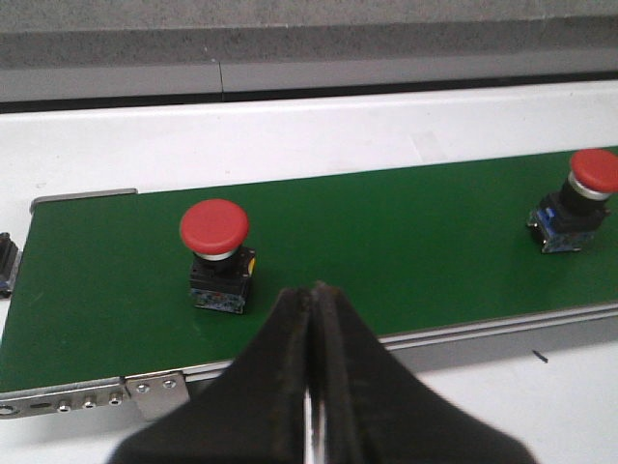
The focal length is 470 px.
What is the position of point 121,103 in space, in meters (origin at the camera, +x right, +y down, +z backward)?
(-0.220, -0.124, -0.555)

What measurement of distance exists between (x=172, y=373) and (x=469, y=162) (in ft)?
0.97

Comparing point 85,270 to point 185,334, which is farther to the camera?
point 85,270

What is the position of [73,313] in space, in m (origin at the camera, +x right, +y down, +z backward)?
(-0.151, 0.066, -0.306)

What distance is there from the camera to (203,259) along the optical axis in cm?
27.8

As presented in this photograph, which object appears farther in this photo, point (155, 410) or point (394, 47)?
point (394, 47)

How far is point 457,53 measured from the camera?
561mm

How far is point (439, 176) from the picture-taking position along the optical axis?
0.41 metres

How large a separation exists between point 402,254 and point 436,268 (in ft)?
0.09

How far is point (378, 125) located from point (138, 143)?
270mm

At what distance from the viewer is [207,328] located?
0.30 m

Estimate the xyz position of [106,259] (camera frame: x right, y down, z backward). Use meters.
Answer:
(-0.143, 0.034, -0.335)

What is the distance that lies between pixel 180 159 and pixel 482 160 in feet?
0.99

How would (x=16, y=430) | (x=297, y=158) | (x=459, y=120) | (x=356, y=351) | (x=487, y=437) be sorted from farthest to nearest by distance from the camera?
(x=459, y=120), (x=297, y=158), (x=16, y=430), (x=356, y=351), (x=487, y=437)

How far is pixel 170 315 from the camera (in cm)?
30.9

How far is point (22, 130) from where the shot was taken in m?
0.52

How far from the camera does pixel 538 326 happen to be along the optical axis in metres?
0.34

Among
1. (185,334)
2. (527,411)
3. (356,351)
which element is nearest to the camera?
(356,351)

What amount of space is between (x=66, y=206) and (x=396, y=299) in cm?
25.7

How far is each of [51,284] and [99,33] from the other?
10.88 inches

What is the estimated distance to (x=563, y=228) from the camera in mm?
337

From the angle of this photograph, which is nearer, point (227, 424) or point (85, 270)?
point (227, 424)

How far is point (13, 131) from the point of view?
0.51 m
